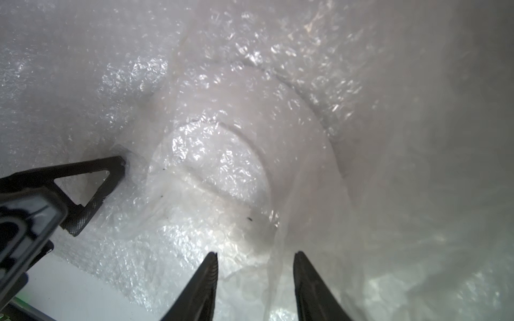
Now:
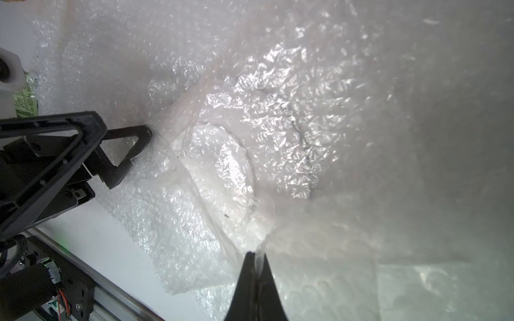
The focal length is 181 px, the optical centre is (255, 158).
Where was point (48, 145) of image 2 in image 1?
moved
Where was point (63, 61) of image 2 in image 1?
out of view
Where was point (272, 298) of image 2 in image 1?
on the gripper
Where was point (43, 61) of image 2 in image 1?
out of view
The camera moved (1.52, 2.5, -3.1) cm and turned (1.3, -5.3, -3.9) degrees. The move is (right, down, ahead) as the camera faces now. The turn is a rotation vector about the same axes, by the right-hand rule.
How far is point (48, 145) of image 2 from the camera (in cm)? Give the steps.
Same point in image 1: it moved, so can't triangulate
Depth by eye ≈ 12.0 cm
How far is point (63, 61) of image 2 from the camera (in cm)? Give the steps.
Same point in image 1: out of view, so can't triangulate
Depth by eye ≈ 26.7 cm
